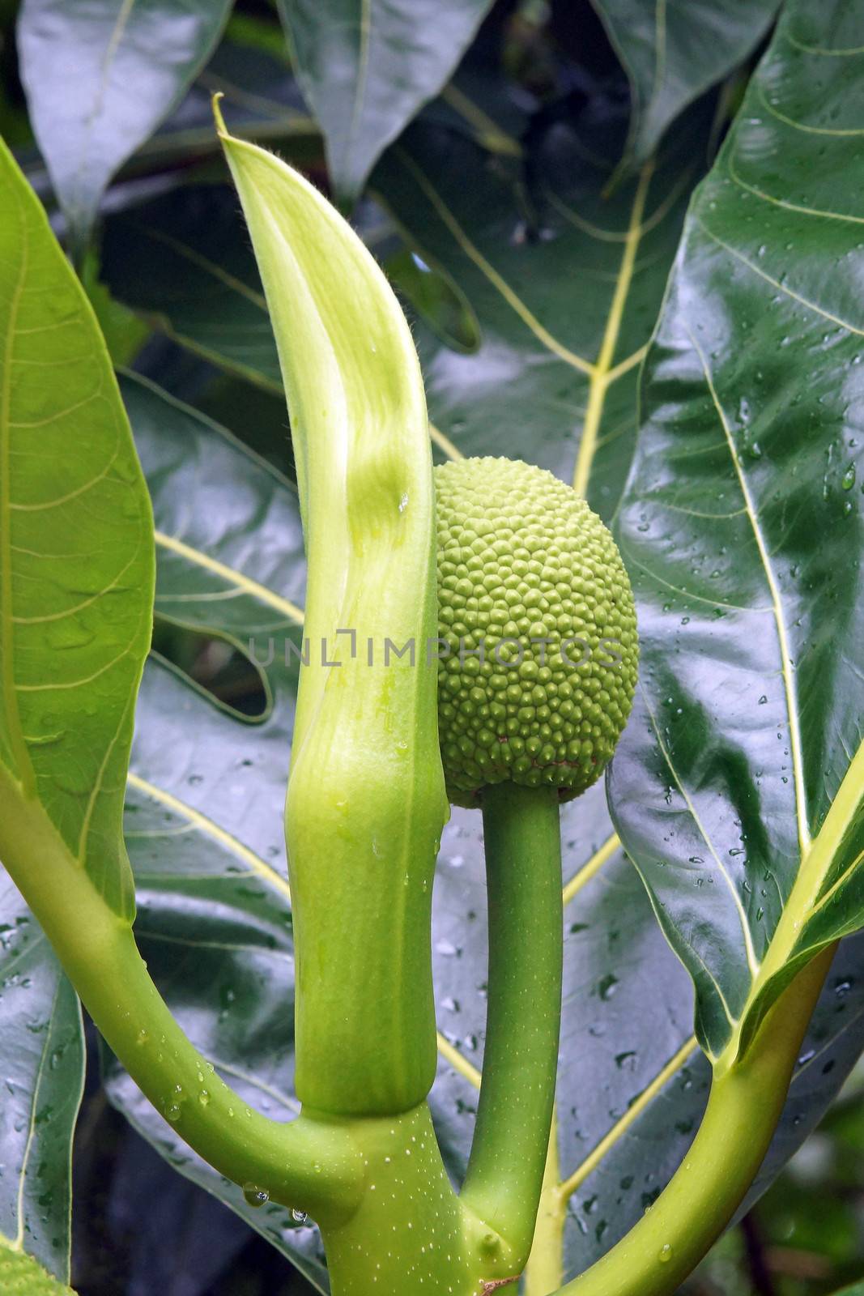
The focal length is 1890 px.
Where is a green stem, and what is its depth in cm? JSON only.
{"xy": [520, 1012], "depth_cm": 29.3}
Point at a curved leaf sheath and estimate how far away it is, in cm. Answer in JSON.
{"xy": [354, 628], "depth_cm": 28.0}
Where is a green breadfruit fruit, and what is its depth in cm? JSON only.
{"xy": [513, 606], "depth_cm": 29.8}
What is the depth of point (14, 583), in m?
0.27
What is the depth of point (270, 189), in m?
0.30
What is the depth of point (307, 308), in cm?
29.9
